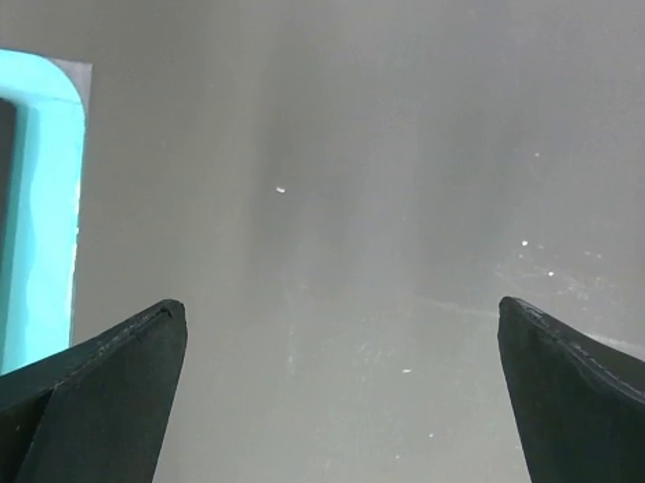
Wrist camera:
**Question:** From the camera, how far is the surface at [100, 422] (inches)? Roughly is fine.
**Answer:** 4 in.

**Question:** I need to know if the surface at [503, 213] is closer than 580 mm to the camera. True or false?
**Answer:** True.

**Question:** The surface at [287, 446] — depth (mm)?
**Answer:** 312 mm.

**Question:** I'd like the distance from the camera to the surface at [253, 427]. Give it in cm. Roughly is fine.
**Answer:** 31 cm.

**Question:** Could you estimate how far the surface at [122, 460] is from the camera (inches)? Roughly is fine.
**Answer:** 4 in.

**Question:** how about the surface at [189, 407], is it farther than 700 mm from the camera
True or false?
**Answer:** False.

